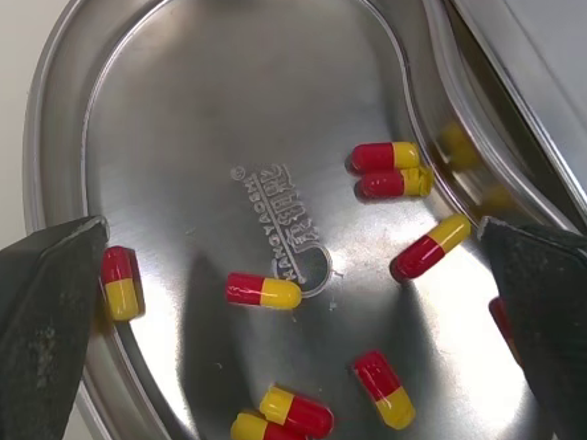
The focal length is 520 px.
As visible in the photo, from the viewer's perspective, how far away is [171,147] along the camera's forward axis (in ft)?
0.468

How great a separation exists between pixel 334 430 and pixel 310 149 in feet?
0.236

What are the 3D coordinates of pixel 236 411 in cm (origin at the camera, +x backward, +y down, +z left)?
(-12.6, 4.5, 1.3)

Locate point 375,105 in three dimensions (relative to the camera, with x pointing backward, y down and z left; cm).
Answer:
(-14.9, -3.3, -2.4)

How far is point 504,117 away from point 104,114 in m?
0.106

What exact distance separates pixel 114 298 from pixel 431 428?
8.1 centimetres

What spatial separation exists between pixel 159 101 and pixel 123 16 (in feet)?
0.094

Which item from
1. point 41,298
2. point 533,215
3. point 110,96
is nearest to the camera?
point 41,298

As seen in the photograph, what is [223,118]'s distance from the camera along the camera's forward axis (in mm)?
147

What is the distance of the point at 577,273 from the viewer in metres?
0.076

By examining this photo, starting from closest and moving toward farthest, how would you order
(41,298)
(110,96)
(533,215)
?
(41,298) → (533,215) → (110,96)

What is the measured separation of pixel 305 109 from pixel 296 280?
0.160ft

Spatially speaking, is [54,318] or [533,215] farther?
[533,215]

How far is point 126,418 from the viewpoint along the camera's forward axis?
115 millimetres

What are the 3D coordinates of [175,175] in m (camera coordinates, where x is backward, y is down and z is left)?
(-0.141, -0.012, 0.032)

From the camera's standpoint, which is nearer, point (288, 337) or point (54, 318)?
point (54, 318)

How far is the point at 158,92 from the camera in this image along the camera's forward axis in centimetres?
14.7

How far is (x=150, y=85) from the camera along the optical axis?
5.78 inches

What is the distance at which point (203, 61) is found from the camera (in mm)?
151

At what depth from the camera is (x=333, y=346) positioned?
0.133 metres

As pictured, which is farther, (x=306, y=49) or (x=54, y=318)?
(x=306, y=49)

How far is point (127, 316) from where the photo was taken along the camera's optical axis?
0.421 ft

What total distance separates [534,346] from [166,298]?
0.084m
